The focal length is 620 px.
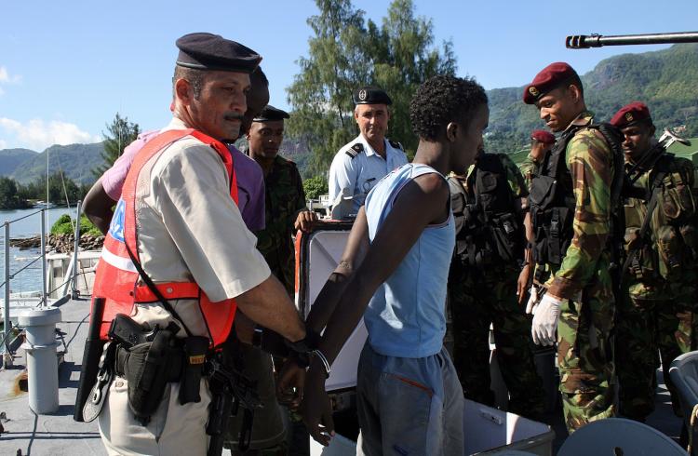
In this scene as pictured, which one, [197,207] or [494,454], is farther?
[494,454]

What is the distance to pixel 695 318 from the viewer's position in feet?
15.3

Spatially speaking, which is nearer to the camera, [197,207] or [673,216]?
[197,207]

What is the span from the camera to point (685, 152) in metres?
16.8

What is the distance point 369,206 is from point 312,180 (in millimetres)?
42225

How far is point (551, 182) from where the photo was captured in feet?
11.6

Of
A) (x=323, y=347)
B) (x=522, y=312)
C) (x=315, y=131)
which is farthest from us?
(x=315, y=131)

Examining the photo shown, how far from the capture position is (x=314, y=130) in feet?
133

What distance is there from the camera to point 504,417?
2869 millimetres

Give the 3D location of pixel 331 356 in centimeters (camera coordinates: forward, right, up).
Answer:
(205, -6, -43)

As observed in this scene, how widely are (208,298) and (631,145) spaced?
13.6ft

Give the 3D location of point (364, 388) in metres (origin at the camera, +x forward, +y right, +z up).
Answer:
(2.24, 0.06, -0.58)

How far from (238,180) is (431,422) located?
1.53 meters

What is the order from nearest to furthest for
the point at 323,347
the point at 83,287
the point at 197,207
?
the point at 197,207 < the point at 323,347 < the point at 83,287

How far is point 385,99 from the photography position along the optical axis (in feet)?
16.3

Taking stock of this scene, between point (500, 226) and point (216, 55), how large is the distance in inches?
119

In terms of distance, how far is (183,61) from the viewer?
6.46 ft

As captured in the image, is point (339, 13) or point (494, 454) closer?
point (494, 454)

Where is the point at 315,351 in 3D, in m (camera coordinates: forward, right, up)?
(2.05, -0.11, -0.41)

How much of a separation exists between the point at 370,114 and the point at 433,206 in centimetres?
291

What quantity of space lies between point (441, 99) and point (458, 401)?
112 centimetres

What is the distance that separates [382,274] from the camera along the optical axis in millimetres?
2031

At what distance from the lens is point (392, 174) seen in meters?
2.20
